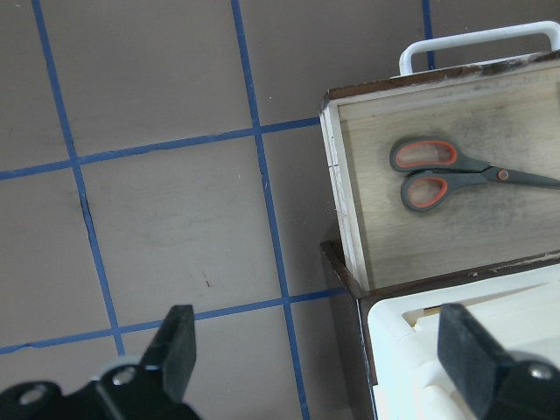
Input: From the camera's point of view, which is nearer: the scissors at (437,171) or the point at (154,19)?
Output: scissors at (437,171)
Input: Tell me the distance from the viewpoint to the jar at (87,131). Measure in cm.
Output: No jar in view.
